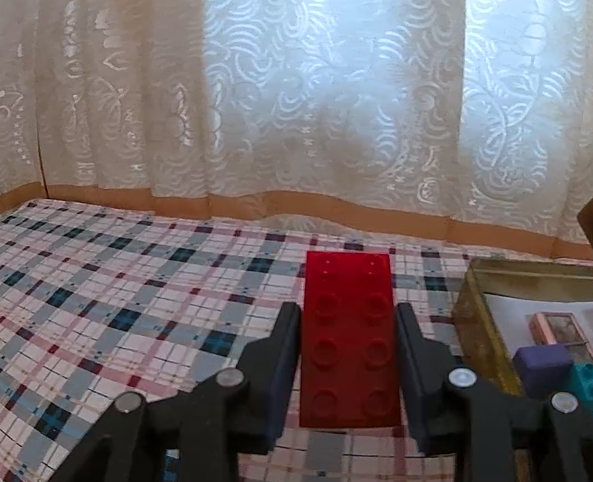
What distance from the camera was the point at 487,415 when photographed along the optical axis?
0.198 feet

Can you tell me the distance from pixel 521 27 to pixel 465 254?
25.7 centimetres

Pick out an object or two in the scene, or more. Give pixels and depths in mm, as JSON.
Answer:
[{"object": "purple block", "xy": [542, 368], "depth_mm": 152}, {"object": "long red studded brick", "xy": [350, 343], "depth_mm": 103}]

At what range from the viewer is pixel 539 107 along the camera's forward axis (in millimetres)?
269

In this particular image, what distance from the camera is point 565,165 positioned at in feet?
0.95

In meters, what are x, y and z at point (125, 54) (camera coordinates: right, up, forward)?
(-0.214, 0.216, 0.334)

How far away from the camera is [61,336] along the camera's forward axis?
0.22 meters

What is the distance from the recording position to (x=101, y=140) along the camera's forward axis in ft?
1.29

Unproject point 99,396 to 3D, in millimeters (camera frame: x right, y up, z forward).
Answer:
(-131, -100, 182)

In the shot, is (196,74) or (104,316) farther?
(196,74)

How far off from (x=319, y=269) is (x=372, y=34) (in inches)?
10.97

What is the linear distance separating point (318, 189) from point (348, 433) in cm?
27.7

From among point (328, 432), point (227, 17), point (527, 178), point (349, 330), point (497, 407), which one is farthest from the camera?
point (527, 178)

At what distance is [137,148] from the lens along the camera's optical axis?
1.283 ft

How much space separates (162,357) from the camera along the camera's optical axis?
220 mm

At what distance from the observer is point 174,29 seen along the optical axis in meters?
0.30

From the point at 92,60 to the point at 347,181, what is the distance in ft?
1.18

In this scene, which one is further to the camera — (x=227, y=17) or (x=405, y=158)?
(x=405, y=158)
